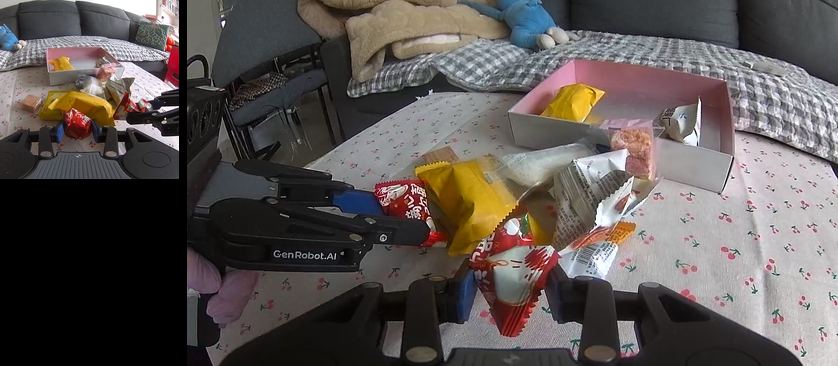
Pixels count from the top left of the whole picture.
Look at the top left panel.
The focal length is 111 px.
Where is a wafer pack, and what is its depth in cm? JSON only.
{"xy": [30, 103], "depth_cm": 23.0}
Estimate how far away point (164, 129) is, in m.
0.095
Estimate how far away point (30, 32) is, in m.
0.752
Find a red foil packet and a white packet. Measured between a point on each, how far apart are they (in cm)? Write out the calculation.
Red foil packet: at (77, 124), depth ≈ 12.5 cm
White packet: at (92, 86), depth ≈ 22.5 cm
Difference across the image ≈ 6.0 cm
Depth difference = 22.5 − 12.5 = 10.0 cm
Distance = √(difference across the image² + depth difference²) = √(6.0² + 10.0²) = 11.7 cm
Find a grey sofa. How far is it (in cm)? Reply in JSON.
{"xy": [48, 19], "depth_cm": 77.1}
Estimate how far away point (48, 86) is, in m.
0.325
